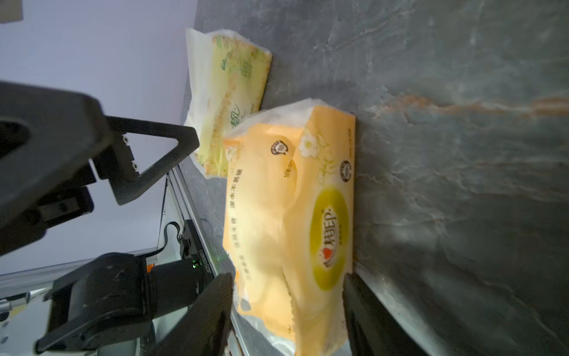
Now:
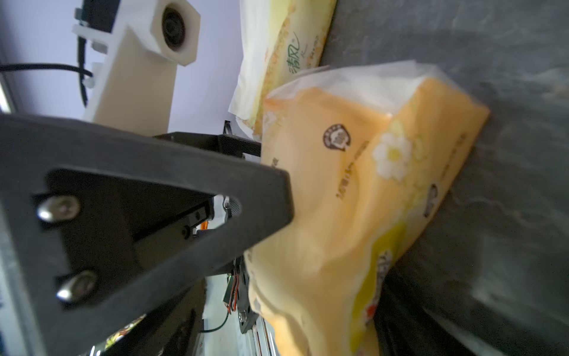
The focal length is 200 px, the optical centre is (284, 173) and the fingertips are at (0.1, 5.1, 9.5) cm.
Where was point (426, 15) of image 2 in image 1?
[320, 73]
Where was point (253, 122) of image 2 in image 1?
[205, 165]
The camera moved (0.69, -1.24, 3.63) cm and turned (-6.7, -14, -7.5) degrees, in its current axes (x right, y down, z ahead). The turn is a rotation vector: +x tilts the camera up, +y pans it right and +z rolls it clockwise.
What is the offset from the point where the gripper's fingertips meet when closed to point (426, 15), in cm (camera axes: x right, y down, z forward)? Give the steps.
Same point in image 1: (320, 73)
Lens distortion: small, but non-square pixels can throw off triangulation
Depth by eye ≈ 8.1 cm
Right of the camera ≈ 5.8 cm
Down from the camera ≈ -6.0 cm
Offset = (right, down, depth) − fingertips = (5.8, -6.0, 8.1) − (0.1, 5.1, 9.5) = (5.7, -11.1, -1.4) cm
Between the fingers? no
